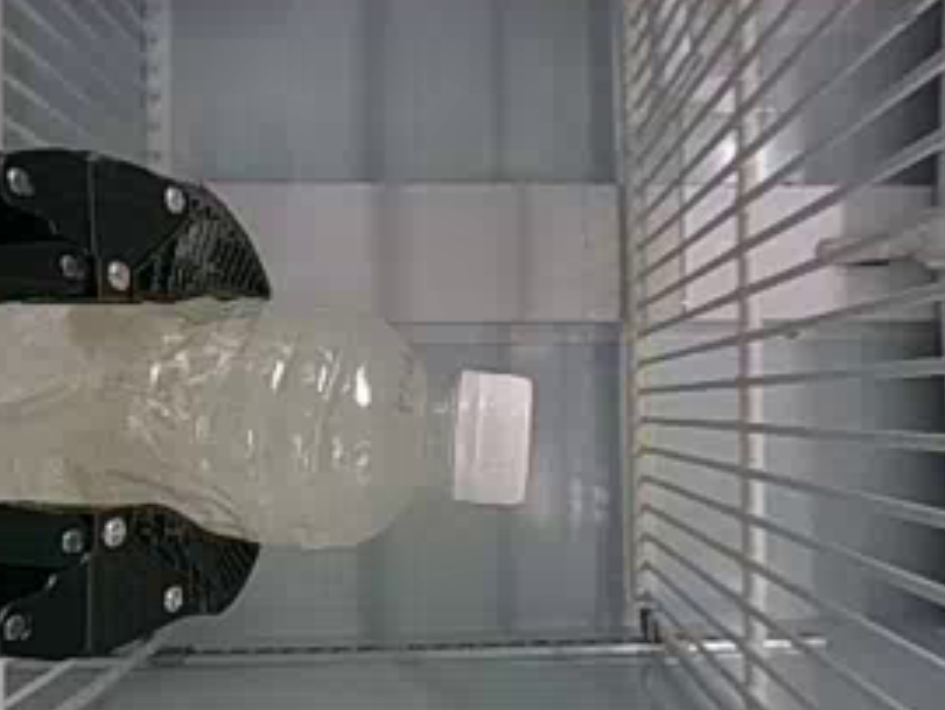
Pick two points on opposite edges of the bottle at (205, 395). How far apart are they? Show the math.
Actual span ≈ 4.4 cm
Edges: (194, 519), (214, 303)
Span in the image = √((214 - 194)² + (519 - 303)²) = 217 px
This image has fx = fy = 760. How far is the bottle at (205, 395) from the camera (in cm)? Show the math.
Distance = focal length · actual span / span in the image = 760 · 4.4 / 217 = 15.4 cm
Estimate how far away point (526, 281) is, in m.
0.455
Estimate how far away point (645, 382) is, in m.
0.449
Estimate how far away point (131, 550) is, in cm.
13.6
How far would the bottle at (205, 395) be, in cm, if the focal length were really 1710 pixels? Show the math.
Distance = focal length · actual span / span in the image = 1710 · 4.4 / 217 = 34.7 cm
